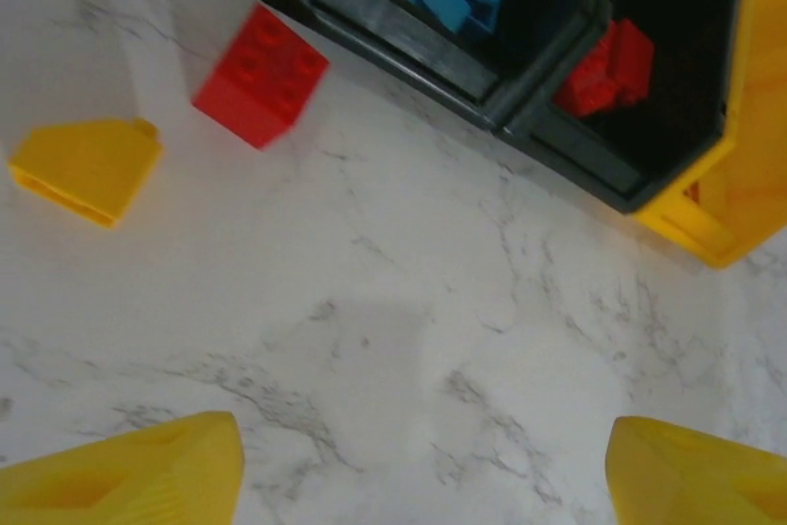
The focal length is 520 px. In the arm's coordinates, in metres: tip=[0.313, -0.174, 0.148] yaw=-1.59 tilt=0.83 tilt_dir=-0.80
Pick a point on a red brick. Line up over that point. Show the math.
Red brick: pixel (261, 75)
Going straight down, the gripper lands at: (218, 362)
Error right in the image ≈ 0.000 m
Error up in the image ≈ 0.101 m
Image right, in the arm's axes = (cos(yaw), sin(yaw)) = (cos(-1.59), sin(-1.59)) = (-0.019, -1.000)
Image up, in the arm's axes = (-sin(yaw), cos(yaw)) = (1.000, -0.019)
Move = error right · image right + error up · image up = 0.000 · (-0.019, -1.000) + 0.101 · (1.000, -0.019) = (0.101, -0.002) m
New position = tip + move = (0.313, -0.174) + (0.101, -0.002) = (0.414, -0.176) m
Length of the move = √(0.101² + (-0.002)²) = 0.101 m
Already lined up (within 0.02 m)? 0.101 ≥ 0.02, so no
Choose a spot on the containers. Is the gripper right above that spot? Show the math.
Containers: pixel (394, 51)
Going straight down, the gripper lands at: (218, 362)
Error right in the image ≈ 0.059 m
Error up in the image ≈ 0.129 m
Image right, in the arm's axes = (cos(yaw), sin(yaw)) = (cos(-1.59), sin(-1.59)) = (-0.019, -1.000)
Image up, in the arm's axes = (-sin(yaw), cos(yaw)) = (1.000, -0.019)
Move = error right · image right + error up · image up = 0.059 · (-0.019, -1.000) + 0.129 · (1.000, -0.019) = (0.128, -0.061) m
New position = tip + move = (0.313, -0.174) + (0.128, -0.061) = (0.441, -0.235) m
Length of the move = √(0.128² + (-0.061)²) = 0.142 m
Lined up (within 0.02 m)? 0.142 ≥ 0.02, so no
